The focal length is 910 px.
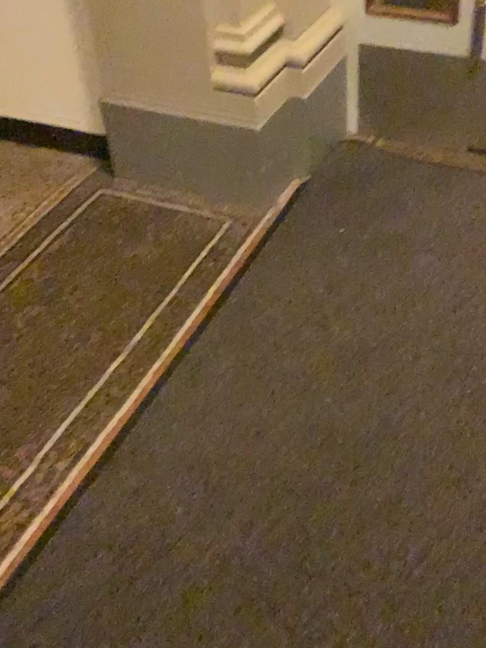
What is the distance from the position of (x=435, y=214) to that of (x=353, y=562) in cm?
126

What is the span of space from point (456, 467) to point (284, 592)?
0.48 meters

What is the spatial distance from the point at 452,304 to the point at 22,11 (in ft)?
5.13

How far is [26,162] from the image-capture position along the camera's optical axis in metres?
3.07

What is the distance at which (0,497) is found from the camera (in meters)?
1.99

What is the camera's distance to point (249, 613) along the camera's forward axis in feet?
5.64

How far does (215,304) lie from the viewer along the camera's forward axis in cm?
243

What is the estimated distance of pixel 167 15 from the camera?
2472 millimetres

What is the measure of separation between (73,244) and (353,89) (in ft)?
3.45

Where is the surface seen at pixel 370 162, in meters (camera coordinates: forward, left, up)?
(2.93, -0.41, 0.52)

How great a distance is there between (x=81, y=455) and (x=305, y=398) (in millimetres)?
524

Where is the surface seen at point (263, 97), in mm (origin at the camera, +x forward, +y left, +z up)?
(2616, -57, 648)

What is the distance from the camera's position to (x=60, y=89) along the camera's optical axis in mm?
2909

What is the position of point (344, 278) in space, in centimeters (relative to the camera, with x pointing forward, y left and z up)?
(248, -28, 12)

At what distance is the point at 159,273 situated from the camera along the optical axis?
255cm

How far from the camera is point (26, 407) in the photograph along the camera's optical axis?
2187 millimetres

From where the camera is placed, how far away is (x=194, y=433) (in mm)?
2078
